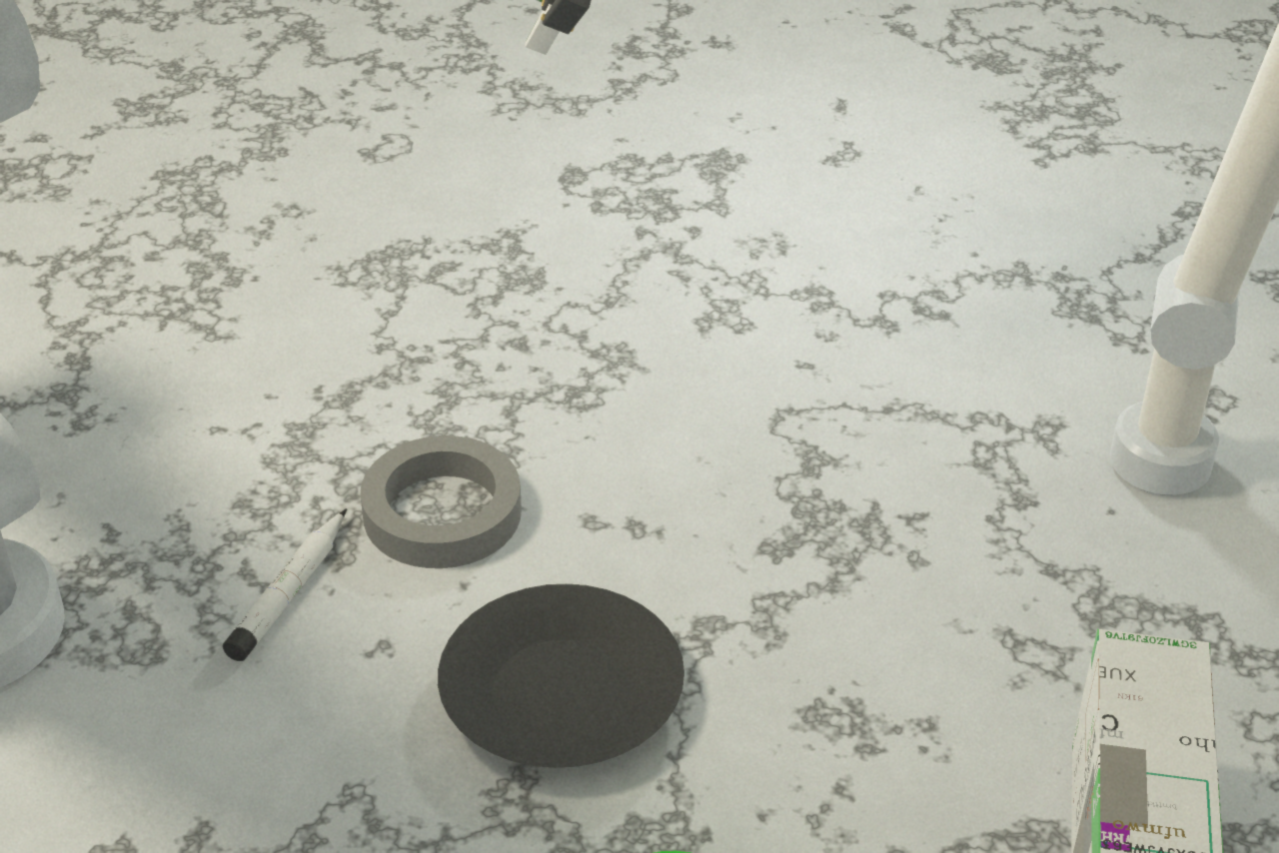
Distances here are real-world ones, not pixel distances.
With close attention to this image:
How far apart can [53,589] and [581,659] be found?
0.343 m

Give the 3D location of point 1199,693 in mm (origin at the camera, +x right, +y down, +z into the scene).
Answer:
(316, 151, 1125)

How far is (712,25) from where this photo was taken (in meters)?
1.905

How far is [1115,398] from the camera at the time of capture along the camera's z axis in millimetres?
1485

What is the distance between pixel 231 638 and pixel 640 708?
0.874 feet

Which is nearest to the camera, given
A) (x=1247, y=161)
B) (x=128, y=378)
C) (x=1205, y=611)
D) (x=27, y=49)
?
(x=27, y=49)

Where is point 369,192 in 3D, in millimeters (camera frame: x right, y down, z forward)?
(-229, -198, 1688)

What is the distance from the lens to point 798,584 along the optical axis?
4.381ft

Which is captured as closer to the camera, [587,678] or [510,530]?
[587,678]

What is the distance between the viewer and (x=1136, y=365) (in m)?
1.514

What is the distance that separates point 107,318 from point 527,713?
53.4 centimetres

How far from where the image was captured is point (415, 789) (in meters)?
1.203

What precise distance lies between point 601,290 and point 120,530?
1.406 feet

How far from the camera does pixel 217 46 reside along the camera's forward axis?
1872 millimetres

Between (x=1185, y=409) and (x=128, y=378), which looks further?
(x=128, y=378)

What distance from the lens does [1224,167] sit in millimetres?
1255

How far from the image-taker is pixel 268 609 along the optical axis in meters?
1.294
